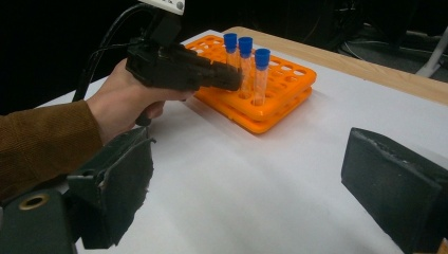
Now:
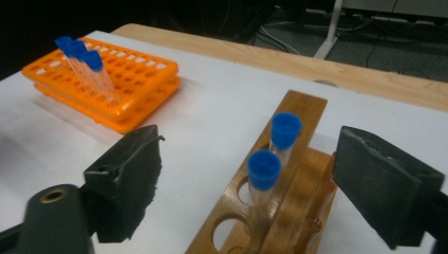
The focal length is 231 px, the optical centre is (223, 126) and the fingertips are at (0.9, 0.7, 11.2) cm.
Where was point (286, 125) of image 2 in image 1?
out of view
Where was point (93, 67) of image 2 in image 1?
[259, 65]
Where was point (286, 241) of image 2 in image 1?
out of view
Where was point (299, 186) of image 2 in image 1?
out of view
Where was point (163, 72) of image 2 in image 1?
[302, 79]
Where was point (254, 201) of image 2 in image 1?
out of view
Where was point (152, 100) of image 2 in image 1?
[288, 105]
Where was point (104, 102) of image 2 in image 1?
[246, 99]
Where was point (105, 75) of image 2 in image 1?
[265, 74]
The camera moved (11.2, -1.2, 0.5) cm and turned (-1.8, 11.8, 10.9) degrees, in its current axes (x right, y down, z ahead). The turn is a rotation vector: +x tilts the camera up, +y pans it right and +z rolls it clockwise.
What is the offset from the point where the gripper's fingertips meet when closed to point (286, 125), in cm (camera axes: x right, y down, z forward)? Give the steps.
Match in image 1: out of view, so can't triangulate
Depth: about 12.9 cm
Right of the camera = (x - centre x) * depth / focal length = (286 - 223) * 12.9 / 231 = 3.5 cm
Down from the camera = (y - centre y) * depth / focal length = (125 - 126) * 12.9 / 231 = -0.1 cm
From the fingertips = (right, down, depth) - fingertips = (3.5, -0.1, 12.9) - (0.9, 0.7, 11.2) = (2.6, -0.8, 1.7) cm
Between the fingers? no
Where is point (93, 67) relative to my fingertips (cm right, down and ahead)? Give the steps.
Match in image 1: (259, 65)
Lens distortion: small
Without the rotation = (259, 65) rotated by (1.8, -11.8, -10.9) degrees = (199, 56)
Parallax in x = 199 - 93 = 106 px
Pixels from centre = 199 - 223 = -24 px
Depth = (focal length * move right - pixels from centre * move ahead) / parallax = (231 * 11.2 - (-24) * 0.5) / 106 = (2587.2 - (-12)) / 106 = 2599.2 / 106 = 24.5 cm
Right of the camera: about -13.9 cm
Down from the camera: about -6.4 cm
From the fingertips = (right, down, depth) - fingertips = (-13.9, -6.4, 24.5) - (0.9, 0.7, 11.2) = (-14.8, -7.1, 13.3) cm
Between the fingers? no
